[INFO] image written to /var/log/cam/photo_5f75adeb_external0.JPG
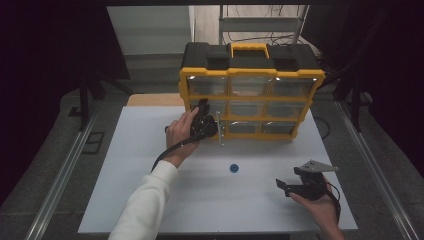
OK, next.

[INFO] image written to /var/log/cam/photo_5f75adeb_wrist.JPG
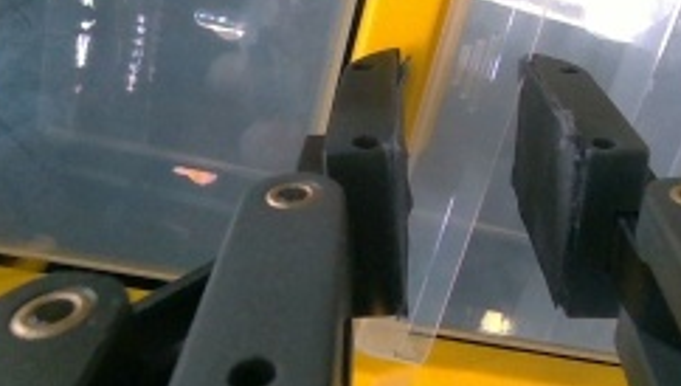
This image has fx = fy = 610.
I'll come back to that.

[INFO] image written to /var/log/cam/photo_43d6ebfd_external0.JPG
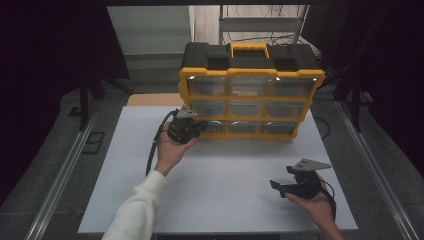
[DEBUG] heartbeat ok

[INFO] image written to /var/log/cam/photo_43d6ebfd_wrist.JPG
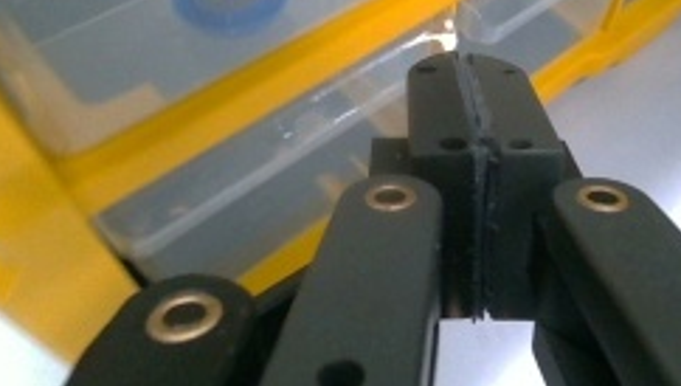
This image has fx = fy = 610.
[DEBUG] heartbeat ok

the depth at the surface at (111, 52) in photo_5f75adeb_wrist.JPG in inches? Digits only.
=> 5
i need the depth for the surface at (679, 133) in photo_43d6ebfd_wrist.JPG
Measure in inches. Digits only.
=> 11
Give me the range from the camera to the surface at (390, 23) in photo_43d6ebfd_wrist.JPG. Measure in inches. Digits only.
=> 7
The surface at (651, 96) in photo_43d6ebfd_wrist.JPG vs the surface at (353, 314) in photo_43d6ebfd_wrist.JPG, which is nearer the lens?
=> surface at (353, 314) in photo_43d6ebfd_wrist.JPG
